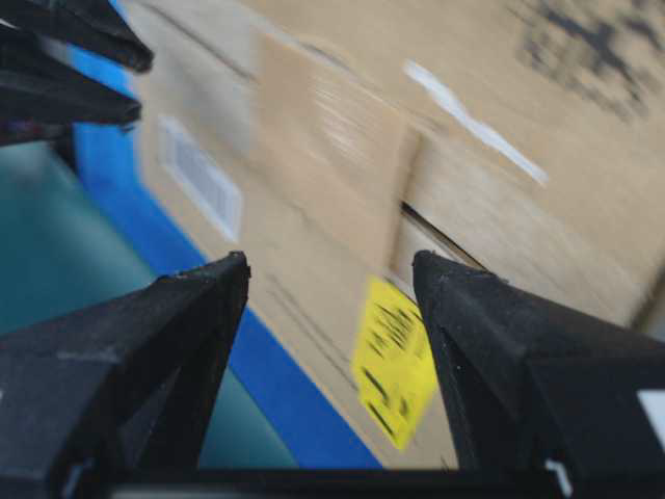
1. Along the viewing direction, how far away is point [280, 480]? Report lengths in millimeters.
around 63 mm
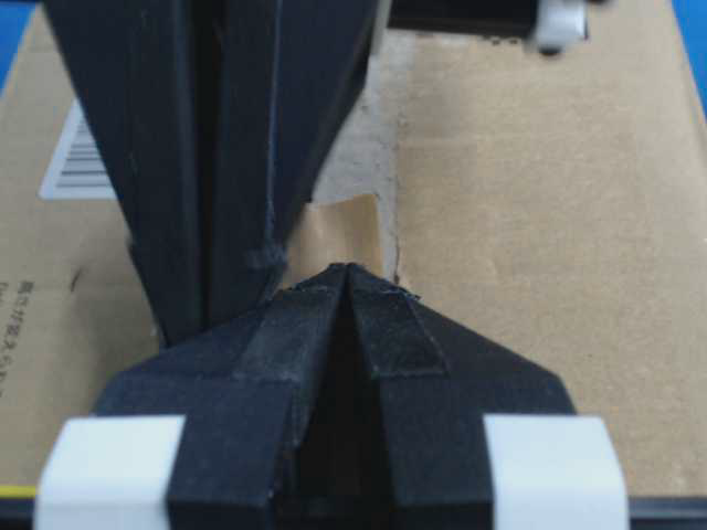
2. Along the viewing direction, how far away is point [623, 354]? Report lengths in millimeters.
around 147 mm
